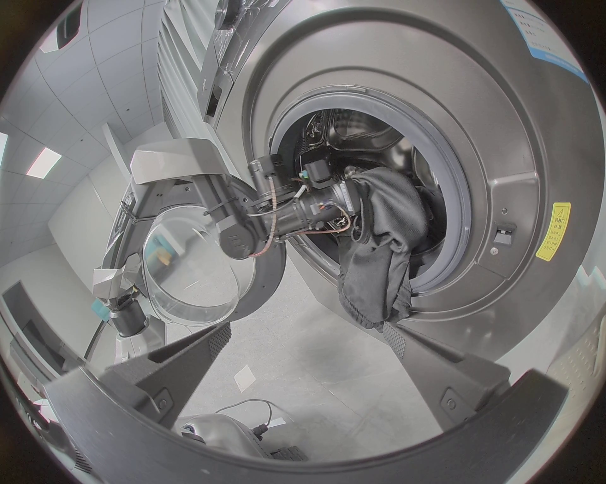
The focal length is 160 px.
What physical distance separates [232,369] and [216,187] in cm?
77.8

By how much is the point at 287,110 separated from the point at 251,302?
0.461m

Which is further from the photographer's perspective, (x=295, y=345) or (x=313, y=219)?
(x=295, y=345)

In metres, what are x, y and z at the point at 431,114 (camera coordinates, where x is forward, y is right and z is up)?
(0.078, 0.092, 0.092)

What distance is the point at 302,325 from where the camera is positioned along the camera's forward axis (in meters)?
0.645

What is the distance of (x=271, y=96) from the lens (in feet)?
0.540

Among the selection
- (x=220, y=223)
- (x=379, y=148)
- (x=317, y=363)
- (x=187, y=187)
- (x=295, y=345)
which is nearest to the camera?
(x=220, y=223)

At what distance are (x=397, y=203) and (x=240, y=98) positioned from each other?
0.279 metres

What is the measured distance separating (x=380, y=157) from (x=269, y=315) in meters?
0.812

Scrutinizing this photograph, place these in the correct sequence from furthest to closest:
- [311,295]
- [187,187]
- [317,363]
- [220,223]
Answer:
[311,295] → [317,363] → [187,187] → [220,223]

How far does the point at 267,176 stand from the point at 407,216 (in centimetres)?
19.6

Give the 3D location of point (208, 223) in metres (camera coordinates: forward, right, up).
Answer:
(0.331, -0.211, 0.042)

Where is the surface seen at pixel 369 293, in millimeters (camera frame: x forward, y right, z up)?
(242, 105, -82)

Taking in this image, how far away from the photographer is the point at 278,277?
17.20 inches

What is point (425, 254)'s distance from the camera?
239mm

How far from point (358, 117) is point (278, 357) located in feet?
2.819

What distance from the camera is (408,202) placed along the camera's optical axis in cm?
18.8

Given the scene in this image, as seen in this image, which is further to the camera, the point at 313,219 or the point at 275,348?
the point at 275,348

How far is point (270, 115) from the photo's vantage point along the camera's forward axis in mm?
192

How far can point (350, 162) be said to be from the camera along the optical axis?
47.8cm

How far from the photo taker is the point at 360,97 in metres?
0.103

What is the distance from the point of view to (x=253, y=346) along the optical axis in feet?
2.129
